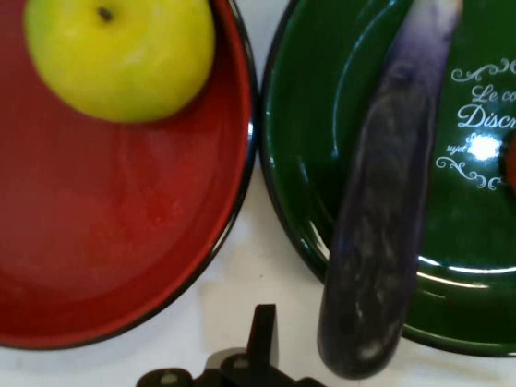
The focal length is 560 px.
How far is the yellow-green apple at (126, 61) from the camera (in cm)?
24.9
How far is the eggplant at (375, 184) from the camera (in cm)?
24.5
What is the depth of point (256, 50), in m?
0.30
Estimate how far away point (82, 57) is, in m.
0.24
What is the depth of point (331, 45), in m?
0.28
